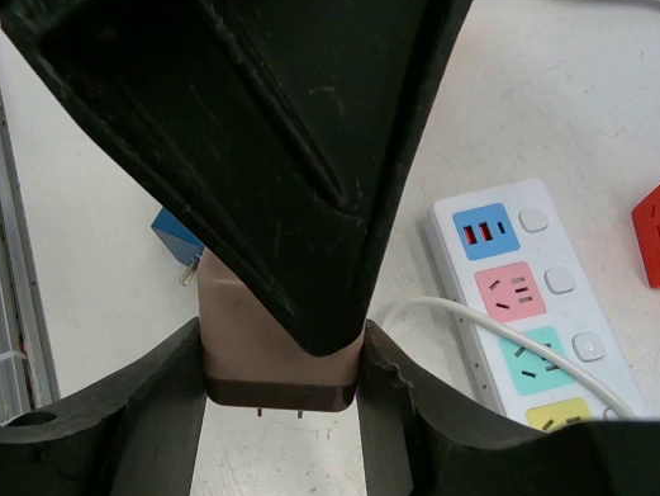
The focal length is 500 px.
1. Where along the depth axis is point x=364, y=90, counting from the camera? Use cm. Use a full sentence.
Point x=364, y=90 sits 8.2cm from the camera.
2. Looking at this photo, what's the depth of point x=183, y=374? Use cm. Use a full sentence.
The estimated depth of point x=183, y=374 from the camera is 11.0cm.
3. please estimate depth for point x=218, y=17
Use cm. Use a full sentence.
Looking through the camera, point x=218, y=17 is about 7.0cm away.
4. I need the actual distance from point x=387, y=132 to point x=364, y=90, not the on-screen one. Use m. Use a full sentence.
Taking depth into account, point x=387, y=132 and point x=364, y=90 are 0.008m apart.
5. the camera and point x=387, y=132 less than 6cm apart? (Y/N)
N
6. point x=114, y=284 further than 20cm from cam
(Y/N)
Y
